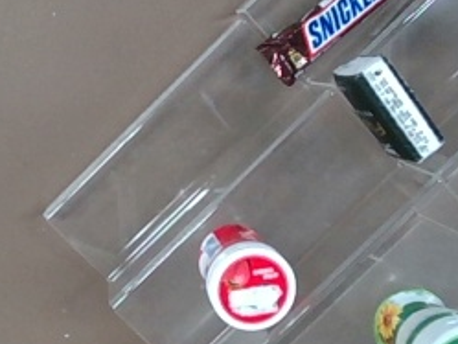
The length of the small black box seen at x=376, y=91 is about 0.077 metres.
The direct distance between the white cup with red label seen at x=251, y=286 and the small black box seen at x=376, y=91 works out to 0.148 metres.
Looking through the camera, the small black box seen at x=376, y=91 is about 0.450 metres away.
